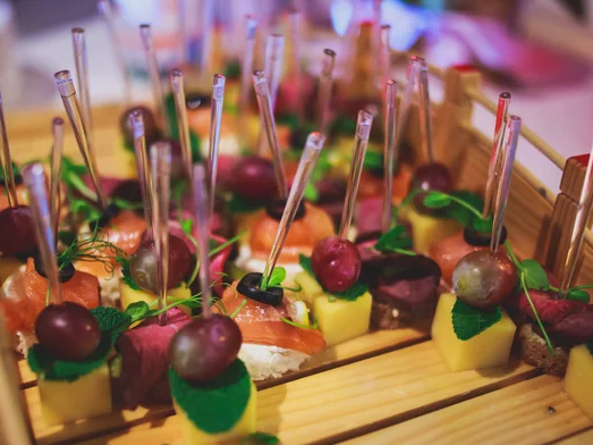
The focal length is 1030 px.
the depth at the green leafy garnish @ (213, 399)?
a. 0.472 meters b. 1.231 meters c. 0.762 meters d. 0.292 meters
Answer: d.
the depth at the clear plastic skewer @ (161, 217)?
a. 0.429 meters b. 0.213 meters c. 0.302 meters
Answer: c.
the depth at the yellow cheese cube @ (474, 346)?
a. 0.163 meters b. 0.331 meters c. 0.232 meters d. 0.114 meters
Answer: b.
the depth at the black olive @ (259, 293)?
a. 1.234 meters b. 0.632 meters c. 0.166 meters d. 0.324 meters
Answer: d.
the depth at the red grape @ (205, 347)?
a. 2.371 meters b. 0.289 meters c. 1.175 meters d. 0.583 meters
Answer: b.
